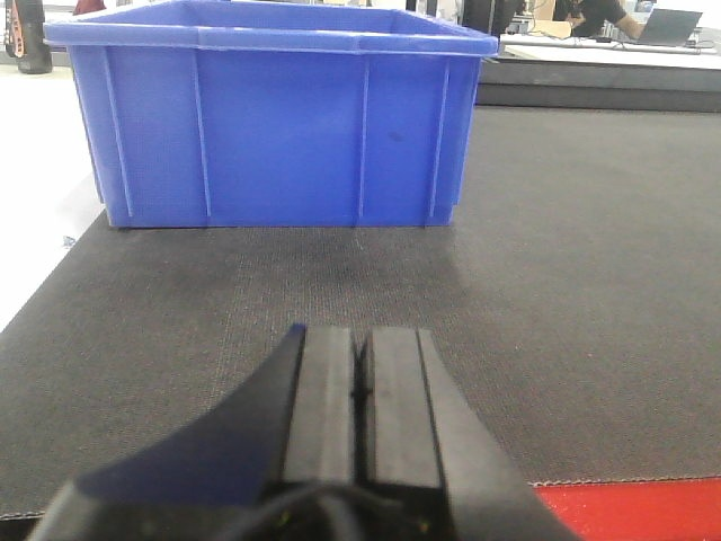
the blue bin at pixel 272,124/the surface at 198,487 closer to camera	The surface at 198,487.
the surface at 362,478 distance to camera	77 mm.
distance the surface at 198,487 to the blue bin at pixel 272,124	418 mm.
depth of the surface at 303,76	442 mm.
